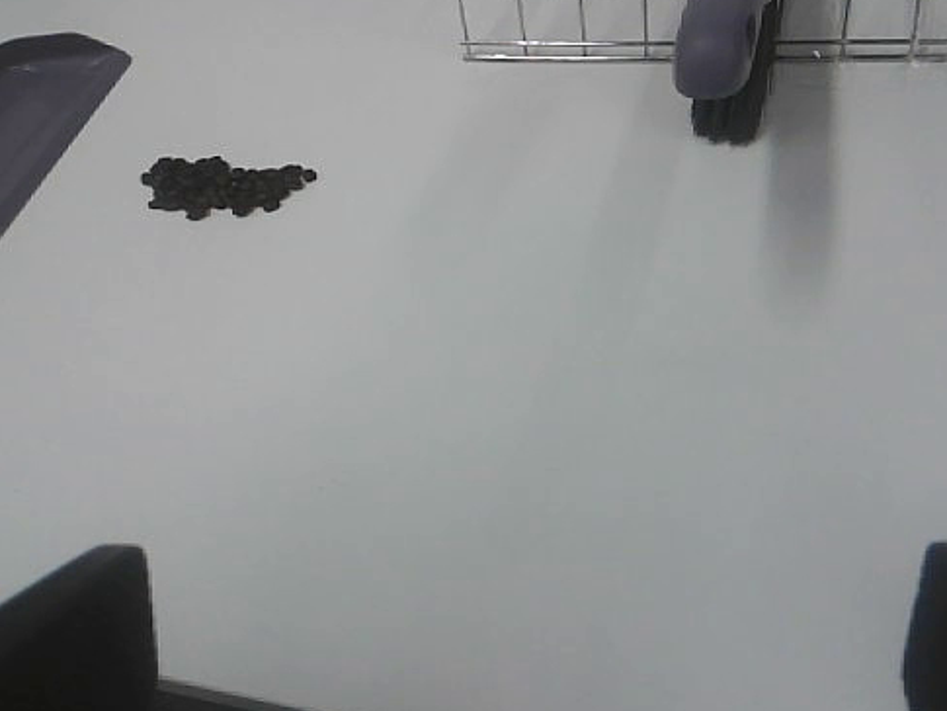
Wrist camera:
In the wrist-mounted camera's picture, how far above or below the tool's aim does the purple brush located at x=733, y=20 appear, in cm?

6.0 up

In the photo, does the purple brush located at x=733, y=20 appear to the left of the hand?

No.

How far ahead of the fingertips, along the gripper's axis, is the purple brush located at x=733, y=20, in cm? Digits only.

27.3

